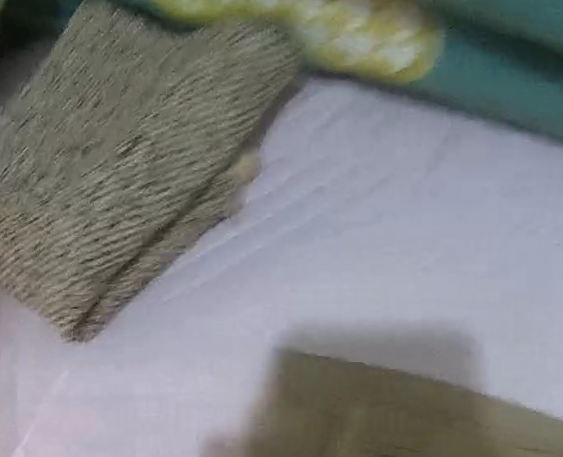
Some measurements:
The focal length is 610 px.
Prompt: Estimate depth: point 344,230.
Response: 34.7 centimeters

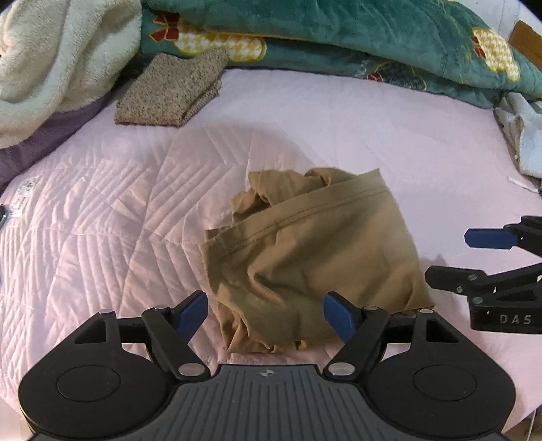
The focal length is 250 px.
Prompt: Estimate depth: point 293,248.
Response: 22.1 centimeters

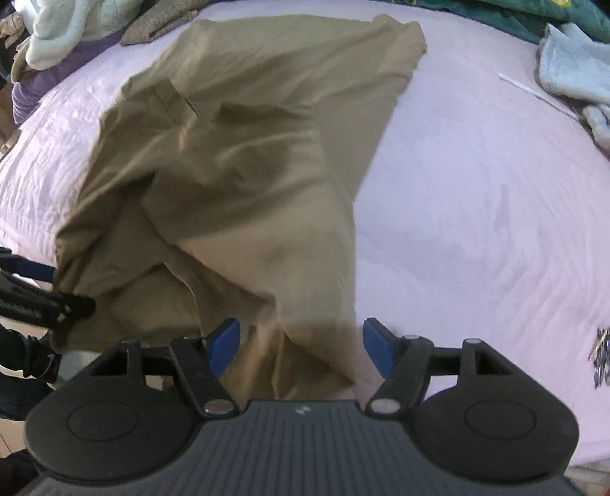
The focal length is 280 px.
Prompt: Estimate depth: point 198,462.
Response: 3.8 centimeters

